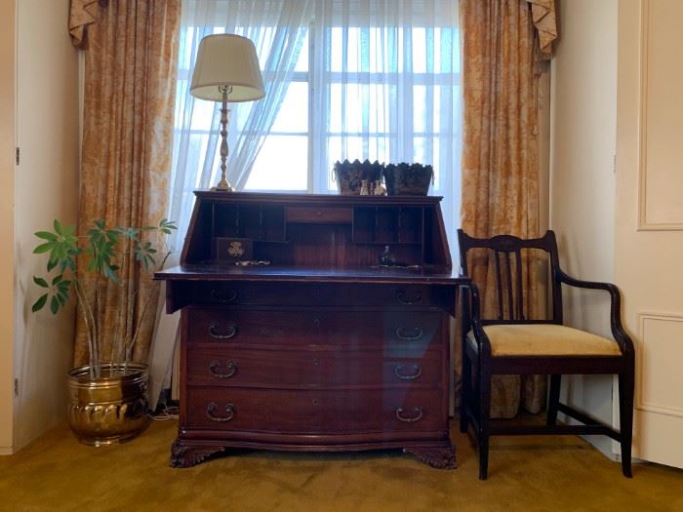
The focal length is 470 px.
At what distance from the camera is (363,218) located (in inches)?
83.4

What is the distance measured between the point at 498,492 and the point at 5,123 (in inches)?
90.9

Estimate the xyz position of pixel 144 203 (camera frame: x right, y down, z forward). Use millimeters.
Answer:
(-955, -256, 2260)

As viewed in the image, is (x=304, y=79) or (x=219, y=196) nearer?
(x=219, y=196)

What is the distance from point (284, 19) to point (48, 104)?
117cm

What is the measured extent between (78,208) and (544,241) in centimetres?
226

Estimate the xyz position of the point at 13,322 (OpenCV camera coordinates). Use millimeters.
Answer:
(-1307, 264, 1853)

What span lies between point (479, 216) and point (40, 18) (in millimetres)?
2161

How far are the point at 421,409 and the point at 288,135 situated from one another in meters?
1.48

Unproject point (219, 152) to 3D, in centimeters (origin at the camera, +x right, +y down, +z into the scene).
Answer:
(-62, -52, 234)

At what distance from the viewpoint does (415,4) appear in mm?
2348

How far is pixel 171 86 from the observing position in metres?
2.28

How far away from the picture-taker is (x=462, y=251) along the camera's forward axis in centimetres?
206

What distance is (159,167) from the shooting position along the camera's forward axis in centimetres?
226

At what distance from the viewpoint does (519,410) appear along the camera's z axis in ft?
7.75

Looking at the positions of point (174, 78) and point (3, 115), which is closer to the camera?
point (3, 115)

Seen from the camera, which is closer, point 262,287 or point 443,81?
point 262,287

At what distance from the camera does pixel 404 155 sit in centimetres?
233

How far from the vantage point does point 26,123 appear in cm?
193

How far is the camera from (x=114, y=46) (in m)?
2.28

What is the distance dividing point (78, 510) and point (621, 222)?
2165 mm
